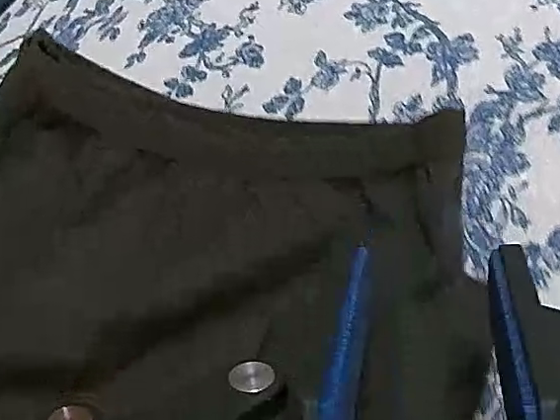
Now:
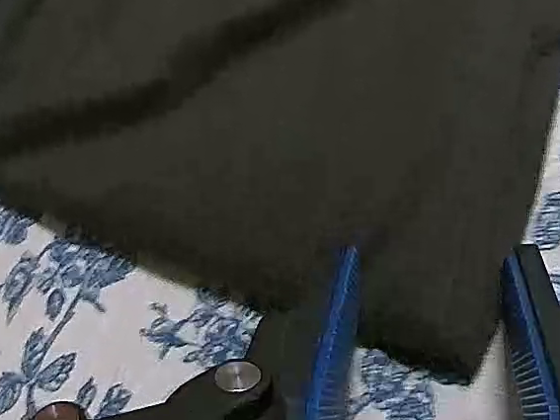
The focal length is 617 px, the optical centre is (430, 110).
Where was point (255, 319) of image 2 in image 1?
out of view
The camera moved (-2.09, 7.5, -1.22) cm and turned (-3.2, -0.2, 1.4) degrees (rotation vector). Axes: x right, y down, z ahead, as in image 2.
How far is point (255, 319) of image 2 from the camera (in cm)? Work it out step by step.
Match in image 1: out of view, so can't triangulate
Depth by eye ≈ 13.5 cm
